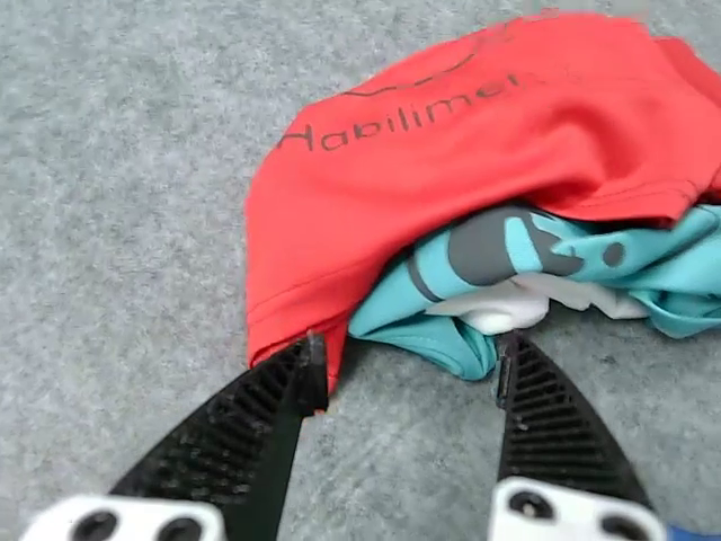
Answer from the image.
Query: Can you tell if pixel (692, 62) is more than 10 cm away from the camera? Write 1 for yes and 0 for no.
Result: 1
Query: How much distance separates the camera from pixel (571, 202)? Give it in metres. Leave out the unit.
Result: 0.190
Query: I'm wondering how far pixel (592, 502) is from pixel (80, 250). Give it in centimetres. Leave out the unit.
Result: 22.7
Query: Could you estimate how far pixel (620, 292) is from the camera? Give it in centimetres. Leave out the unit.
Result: 21.3
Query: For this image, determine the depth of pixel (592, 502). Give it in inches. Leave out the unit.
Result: 2.9
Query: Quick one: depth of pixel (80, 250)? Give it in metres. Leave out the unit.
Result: 0.233
